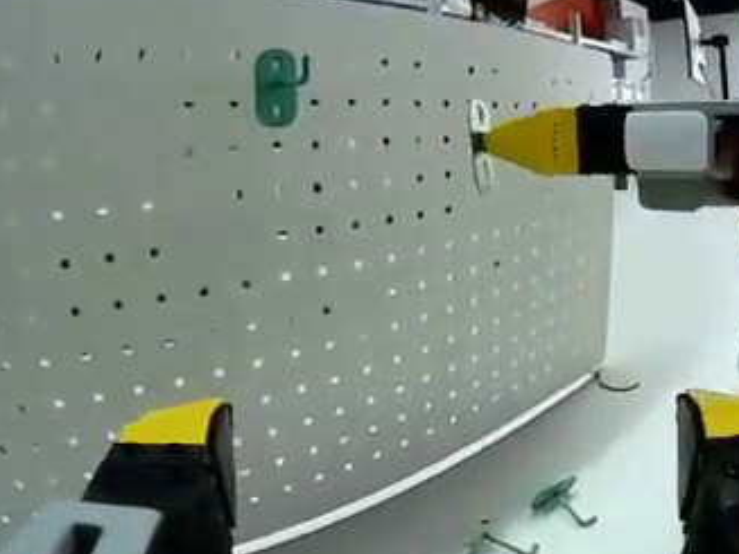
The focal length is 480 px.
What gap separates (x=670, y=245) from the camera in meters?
1.01

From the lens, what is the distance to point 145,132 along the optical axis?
0.23 metres

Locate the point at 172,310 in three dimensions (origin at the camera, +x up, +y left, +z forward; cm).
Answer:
(-2.3, 11.1, 25.6)

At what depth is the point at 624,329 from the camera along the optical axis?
24.55 inches

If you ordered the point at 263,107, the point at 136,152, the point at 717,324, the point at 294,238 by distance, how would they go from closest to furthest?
the point at 136,152 → the point at 263,107 → the point at 294,238 → the point at 717,324

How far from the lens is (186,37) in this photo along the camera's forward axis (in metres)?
0.22

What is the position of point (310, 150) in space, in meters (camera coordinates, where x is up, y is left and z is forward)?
(0.074, 0.036, 0.277)

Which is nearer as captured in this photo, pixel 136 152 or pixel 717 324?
pixel 136 152

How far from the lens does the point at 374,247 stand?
0.32 m

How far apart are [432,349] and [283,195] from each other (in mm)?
169

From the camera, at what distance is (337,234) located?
30.0cm

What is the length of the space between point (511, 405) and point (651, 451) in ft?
0.47

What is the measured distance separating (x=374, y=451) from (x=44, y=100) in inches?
12.57

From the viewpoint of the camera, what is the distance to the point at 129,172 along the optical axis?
0.23 m

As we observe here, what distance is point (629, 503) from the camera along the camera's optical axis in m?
0.32

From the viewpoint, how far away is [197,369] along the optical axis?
0.889ft

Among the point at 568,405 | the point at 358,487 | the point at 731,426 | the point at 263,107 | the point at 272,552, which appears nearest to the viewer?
the point at 731,426

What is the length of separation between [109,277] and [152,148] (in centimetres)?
7.2

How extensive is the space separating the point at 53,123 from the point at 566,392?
0.52 metres

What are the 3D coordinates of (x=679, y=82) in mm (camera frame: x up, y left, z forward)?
(2016, -3343, 4074)

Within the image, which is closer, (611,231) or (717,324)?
(611,231)

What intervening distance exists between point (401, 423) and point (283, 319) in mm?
137

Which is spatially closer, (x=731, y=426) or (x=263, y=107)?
(x=731, y=426)
